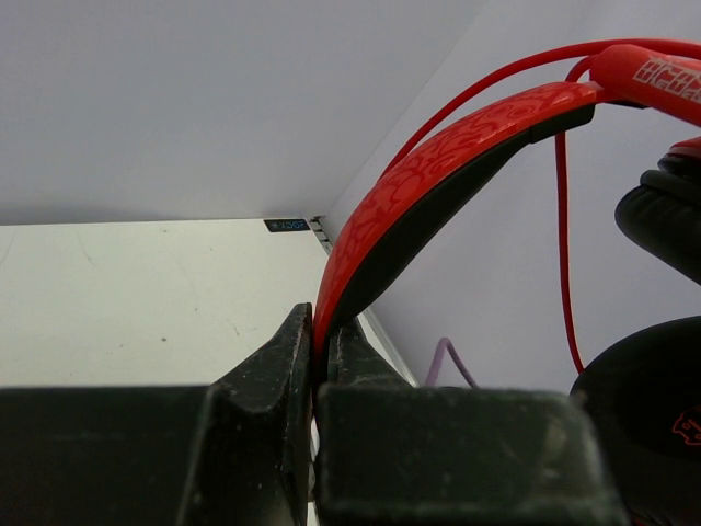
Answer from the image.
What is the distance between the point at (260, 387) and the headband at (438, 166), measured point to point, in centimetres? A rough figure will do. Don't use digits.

six centimetres

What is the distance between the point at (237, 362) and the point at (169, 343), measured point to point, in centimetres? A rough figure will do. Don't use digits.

ten centimetres

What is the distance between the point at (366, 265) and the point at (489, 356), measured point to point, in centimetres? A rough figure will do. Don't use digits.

seventy-two centimetres

